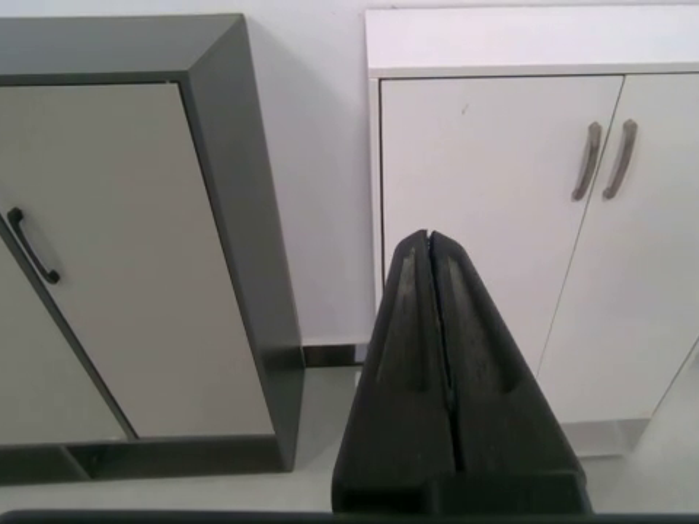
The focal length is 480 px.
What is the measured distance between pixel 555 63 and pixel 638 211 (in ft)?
0.70

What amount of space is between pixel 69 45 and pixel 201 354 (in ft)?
1.33

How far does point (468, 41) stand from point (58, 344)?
66.2 cm

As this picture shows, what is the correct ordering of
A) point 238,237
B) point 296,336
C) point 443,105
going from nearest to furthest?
1. point 443,105
2. point 238,237
3. point 296,336

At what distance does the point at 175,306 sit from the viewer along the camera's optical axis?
0.64 metres

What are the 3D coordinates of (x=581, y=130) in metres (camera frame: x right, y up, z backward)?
(0.237, 0.135, -0.476)

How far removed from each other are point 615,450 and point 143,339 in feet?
2.80

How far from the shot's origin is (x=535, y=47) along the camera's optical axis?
0.48m

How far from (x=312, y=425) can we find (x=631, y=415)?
0.61 m

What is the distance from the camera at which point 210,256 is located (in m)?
0.58

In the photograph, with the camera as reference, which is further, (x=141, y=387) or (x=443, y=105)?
(x=141, y=387)

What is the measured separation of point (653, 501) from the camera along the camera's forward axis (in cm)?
82.7

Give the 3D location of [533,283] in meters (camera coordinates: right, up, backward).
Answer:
(0.239, -0.027, -0.610)

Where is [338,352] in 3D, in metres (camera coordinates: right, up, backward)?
(-0.024, -0.203, -1.082)

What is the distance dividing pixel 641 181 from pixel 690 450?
0.69 m

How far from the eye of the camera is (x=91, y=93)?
46.9 centimetres

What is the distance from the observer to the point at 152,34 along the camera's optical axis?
22.85 inches

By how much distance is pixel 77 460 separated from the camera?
3.017 ft

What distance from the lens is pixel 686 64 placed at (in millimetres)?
431

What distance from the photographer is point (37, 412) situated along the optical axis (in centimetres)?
81.0

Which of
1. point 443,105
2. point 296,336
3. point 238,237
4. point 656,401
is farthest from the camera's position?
point 296,336

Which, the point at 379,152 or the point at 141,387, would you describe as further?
the point at 141,387

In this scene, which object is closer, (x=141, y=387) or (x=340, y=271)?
(x=141, y=387)
